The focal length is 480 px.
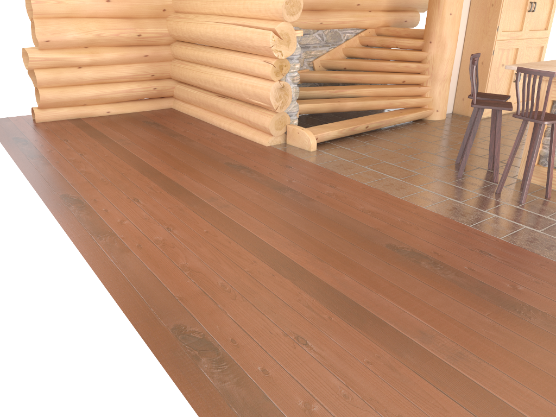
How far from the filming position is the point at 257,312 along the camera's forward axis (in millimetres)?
3146

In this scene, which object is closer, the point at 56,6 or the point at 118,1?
the point at 56,6

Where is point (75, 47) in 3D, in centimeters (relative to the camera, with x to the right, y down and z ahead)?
(-324, -257, 769)

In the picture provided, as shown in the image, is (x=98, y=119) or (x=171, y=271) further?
(x=98, y=119)

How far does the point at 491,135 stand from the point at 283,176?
2.59 metres

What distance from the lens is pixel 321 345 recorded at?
9.37ft

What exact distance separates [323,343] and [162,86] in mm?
6964

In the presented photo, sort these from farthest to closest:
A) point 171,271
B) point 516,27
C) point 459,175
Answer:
point 516,27
point 459,175
point 171,271

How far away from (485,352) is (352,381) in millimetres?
859

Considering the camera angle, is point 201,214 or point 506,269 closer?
point 506,269

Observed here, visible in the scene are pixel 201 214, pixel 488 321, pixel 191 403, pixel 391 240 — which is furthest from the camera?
pixel 201 214

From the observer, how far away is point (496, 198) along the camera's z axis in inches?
199

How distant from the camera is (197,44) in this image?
7.98 m

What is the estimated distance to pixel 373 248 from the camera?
3.99 m

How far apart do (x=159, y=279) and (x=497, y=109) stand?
4.00m

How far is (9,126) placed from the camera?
7.45 metres

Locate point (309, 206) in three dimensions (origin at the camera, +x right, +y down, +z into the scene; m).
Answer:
(0.31, -0.02, 4.79)

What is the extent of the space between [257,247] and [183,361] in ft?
4.64

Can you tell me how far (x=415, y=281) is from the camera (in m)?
3.53

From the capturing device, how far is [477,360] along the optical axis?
109 inches

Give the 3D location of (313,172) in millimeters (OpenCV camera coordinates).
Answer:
(423, -430, 5730)

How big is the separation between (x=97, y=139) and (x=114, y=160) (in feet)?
3.59

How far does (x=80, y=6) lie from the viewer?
296 inches
